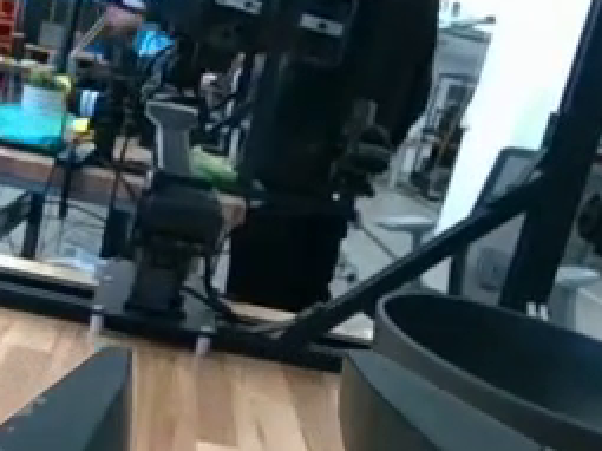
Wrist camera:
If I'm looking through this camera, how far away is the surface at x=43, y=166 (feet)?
5.6
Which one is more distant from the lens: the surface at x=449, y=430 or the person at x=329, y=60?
person at x=329, y=60
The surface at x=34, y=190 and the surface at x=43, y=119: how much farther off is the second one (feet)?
1.4
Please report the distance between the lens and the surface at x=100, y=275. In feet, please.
2.6
